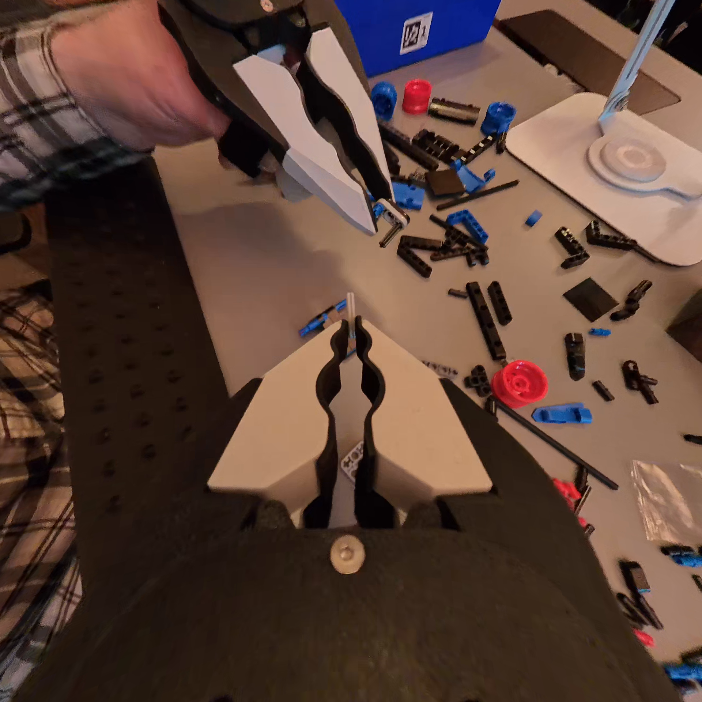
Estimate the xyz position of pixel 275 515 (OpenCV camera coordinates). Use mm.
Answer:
(-15, 32, 58)

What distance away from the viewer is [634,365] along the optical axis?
223mm

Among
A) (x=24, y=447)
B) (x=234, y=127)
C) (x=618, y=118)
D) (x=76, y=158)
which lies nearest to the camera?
(x=234, y=127)

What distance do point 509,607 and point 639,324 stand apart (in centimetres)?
30.1

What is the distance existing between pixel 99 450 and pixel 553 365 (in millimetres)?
321

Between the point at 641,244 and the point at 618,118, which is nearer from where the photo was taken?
the point at 641,244

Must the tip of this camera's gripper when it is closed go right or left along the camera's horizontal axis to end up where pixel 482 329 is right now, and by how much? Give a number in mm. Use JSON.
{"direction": "right", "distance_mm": 106}

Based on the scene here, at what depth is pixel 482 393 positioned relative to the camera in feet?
0.70

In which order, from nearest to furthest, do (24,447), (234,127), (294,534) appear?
(294,534) < (234,127) < (24,447)

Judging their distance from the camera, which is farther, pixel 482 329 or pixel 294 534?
pixel 482 329

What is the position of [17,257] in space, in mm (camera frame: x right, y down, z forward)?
(-635, -179, 561)

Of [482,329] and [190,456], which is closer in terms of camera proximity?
[190,456]

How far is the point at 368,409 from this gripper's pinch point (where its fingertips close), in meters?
0.09

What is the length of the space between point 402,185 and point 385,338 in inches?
9.45

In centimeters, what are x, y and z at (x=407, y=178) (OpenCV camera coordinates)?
(5.7, -17.3, 29.6)

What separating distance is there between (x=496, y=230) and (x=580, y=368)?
0.479ft

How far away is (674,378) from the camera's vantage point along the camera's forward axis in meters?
0.23

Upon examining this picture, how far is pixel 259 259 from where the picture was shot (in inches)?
10.43

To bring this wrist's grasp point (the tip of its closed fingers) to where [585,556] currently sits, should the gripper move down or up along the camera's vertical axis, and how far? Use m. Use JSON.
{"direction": "down", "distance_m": 0.052}

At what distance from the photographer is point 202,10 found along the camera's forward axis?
128 millimetres

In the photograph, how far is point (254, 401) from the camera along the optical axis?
0.281 feet

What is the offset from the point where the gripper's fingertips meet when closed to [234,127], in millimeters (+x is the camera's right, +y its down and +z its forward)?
(-63, -104, 5)

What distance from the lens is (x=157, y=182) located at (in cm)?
28.4

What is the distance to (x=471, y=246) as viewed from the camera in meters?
0.27

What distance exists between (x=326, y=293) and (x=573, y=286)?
21.7cm

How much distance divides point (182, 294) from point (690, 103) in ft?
2.04

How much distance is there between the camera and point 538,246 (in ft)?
0.90
